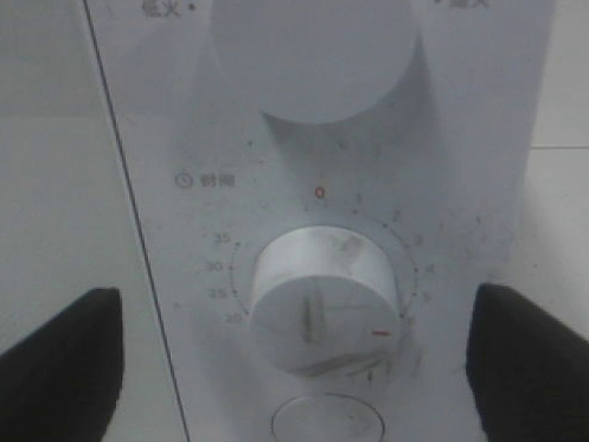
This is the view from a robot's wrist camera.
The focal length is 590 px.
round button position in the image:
x=328, y=429
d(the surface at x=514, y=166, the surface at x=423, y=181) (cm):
2.1
